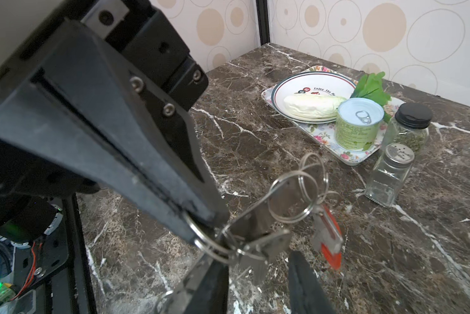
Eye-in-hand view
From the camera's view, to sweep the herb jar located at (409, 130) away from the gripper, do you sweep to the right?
yes
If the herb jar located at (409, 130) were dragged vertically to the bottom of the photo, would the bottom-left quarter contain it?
no
